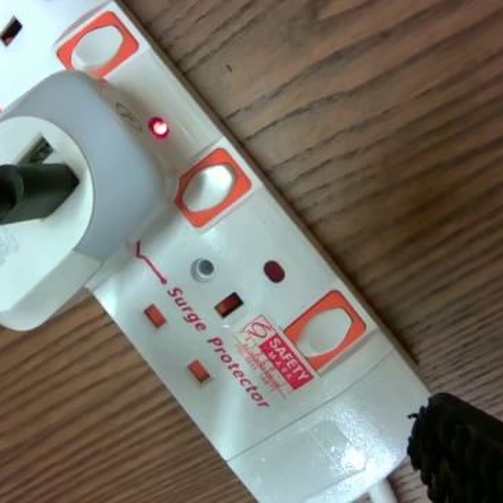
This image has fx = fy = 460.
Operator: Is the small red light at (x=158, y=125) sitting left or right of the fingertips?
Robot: left
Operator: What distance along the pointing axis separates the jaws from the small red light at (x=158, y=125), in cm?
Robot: 6.5 cm
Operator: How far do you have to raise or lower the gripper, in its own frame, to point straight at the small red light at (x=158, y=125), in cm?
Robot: up 4.9 cm
